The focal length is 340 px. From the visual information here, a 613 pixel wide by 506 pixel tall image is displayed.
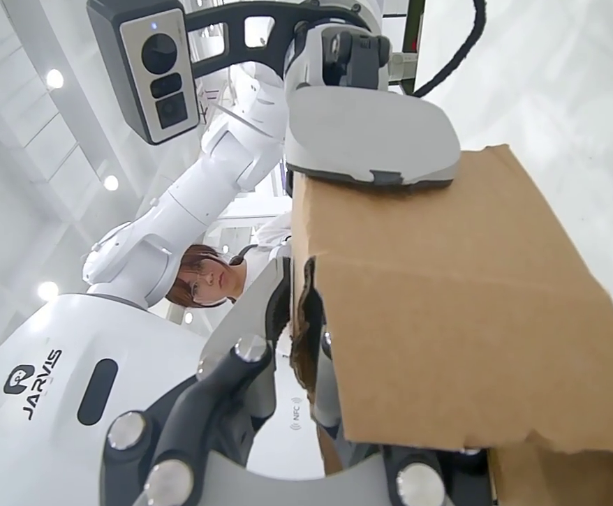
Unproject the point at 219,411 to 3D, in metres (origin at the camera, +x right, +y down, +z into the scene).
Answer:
(-0.019, 0.034, 0.071)

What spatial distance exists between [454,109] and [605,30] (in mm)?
237

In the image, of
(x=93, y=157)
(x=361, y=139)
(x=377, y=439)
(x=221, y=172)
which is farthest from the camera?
(x=93, y=157)

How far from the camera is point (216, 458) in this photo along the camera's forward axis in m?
0.06

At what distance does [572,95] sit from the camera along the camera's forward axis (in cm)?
22.4

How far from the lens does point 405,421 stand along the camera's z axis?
61 mm

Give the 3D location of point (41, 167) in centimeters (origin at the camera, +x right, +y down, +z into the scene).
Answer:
(-310.3, -99.8, 379.1)

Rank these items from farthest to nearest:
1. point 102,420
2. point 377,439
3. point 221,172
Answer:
point 221,172 > point 102,420 > point 377,439

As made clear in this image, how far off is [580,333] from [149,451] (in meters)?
0.10

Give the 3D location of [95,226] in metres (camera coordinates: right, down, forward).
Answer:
(-2.894, -0.366, 4.510)

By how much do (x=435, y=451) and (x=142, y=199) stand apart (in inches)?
227.27

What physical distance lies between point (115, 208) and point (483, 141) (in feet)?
17.68

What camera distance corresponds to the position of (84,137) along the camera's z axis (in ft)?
14.27

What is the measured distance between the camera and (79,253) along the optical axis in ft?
14.13

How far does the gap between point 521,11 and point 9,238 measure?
498.9 centimetres

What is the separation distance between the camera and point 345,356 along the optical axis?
0.223 feet

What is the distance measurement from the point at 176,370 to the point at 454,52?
51.8 centimetres

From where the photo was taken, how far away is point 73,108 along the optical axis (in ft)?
13.49

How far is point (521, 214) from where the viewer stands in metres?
0.10

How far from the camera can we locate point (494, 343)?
70mm

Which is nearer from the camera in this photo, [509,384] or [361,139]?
[509,384]

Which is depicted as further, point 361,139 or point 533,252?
point 361,139

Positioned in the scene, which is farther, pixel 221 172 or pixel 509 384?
pixel 221 172
